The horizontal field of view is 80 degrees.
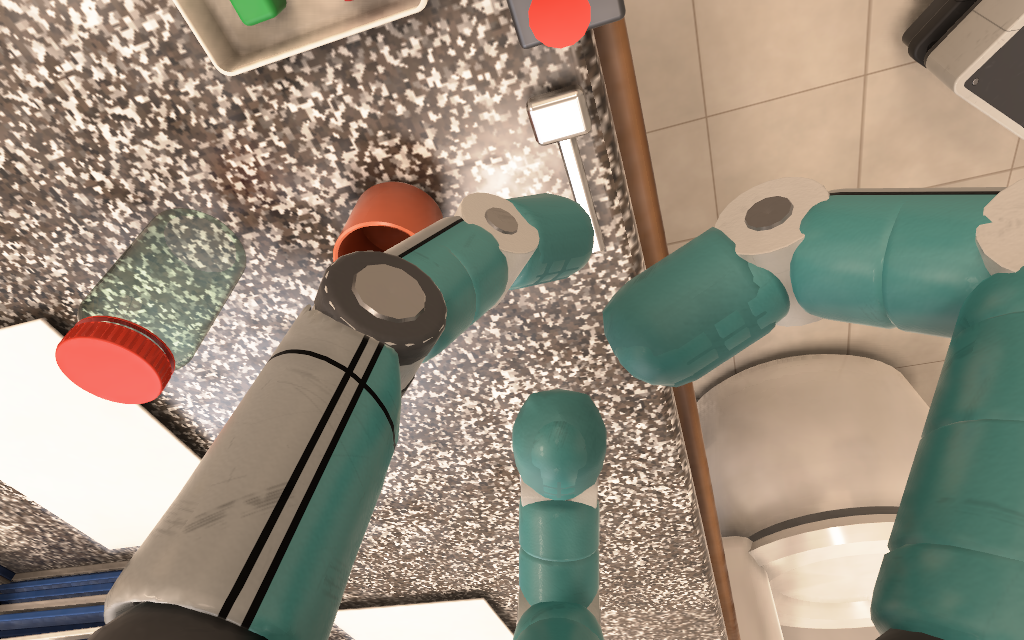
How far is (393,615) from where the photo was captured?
2.971 feet

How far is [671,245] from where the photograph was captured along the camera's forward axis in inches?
58.52

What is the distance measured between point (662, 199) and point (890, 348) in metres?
0.829

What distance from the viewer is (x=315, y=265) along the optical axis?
476 mm

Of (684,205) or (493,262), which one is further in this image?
(684,205)

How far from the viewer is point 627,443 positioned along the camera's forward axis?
24.08 inches

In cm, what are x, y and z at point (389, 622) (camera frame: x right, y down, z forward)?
(-18.5, 45.7, 92.5)

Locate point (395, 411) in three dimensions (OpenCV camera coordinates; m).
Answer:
(-0.014, 0.011, 0.075)

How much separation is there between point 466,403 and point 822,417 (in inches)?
48.85

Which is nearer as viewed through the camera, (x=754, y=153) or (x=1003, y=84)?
(x=1003, y=84)

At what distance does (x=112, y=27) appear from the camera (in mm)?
361

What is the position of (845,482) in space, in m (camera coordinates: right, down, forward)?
(0.764, 0.372, 1.402)

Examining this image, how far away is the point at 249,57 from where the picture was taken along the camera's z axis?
13.97 inches

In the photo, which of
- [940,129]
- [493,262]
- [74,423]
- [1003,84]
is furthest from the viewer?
[940,129]

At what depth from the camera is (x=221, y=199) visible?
0.439 m

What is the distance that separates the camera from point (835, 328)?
5.387ft

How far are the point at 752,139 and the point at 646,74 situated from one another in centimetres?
27.5

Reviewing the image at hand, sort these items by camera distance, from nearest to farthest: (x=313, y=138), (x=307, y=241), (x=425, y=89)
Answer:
(x=425, y=89) → (x=313, y=138) → (x=307, y=241)

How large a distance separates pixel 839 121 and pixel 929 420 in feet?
4.631

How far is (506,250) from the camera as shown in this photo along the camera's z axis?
0.107 metres

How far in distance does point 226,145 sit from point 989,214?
43.3cm

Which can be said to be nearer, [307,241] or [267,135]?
[267,135]

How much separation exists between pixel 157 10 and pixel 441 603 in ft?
2.567
